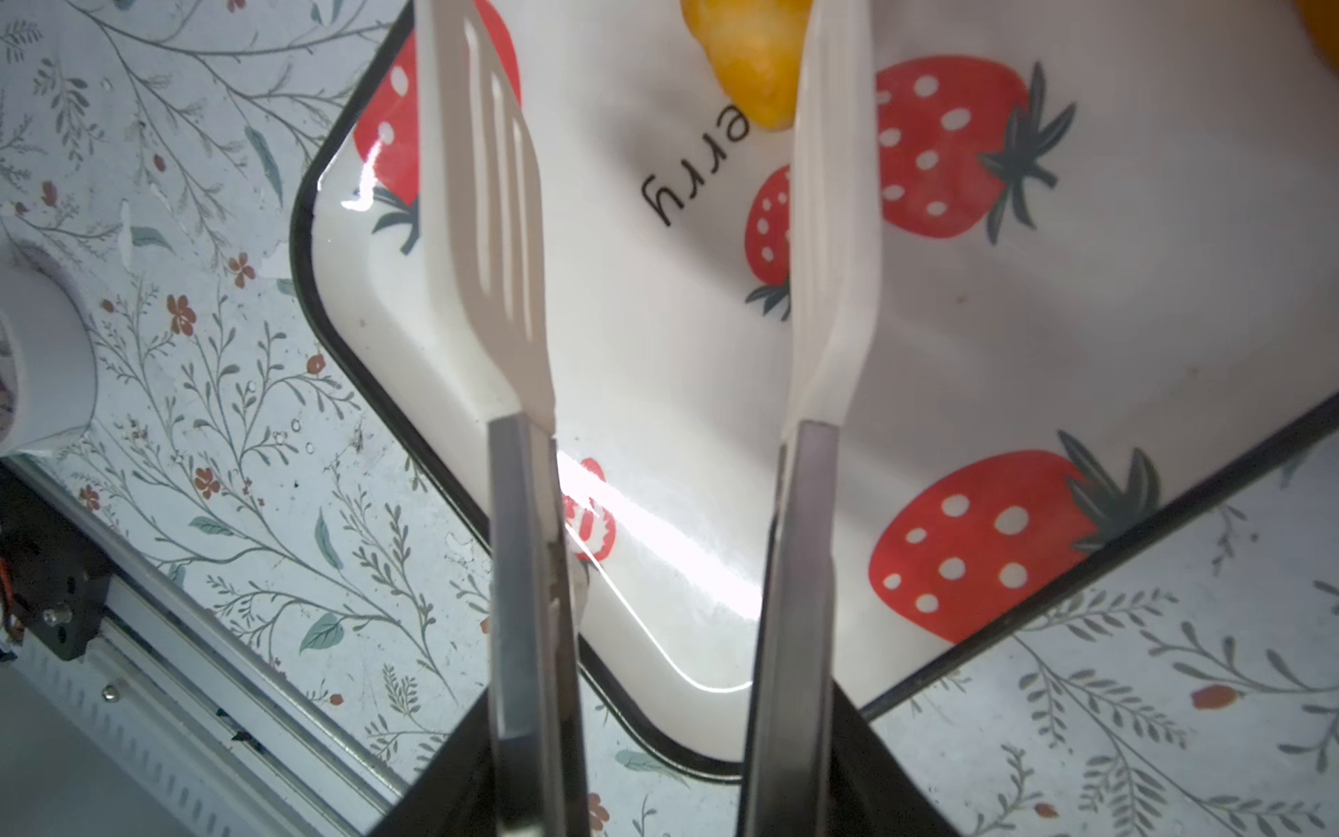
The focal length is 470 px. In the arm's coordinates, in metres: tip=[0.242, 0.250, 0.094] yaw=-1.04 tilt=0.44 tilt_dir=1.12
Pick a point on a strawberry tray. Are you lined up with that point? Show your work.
Strawberry tray: pixel (1109, 338)
Going straight down, the gripper lands at: (721, 538)
Error right in the picture ~ 0.110 m
Error up in the picture ~ 0.067 m
Picture right, in the arm's axes = (cos(yaw), sin(yaw)) = (cos(-1.04), sin(-1.04)) = (0.506, -0.862)
Picture up, in the arm's axes = (-sin(yaw), cos(yaw)) = (0.862, 0.506)
Move = error right * picture right + error up * picture up = 0.110 * (0.506, -0.862) + 0.067 * (0.862, 0.506) = (0.113, -0.061) m
Goal = tip + move = (0.242, 0.250) + (0.113, -0.061) = (0.355, 0.189) m
Distance to move = sqrt(0.113**2 + (-0.061)**2) = 0.128 m
Lined up (within 0.02 m)? 0.128 >= 0.02, so no
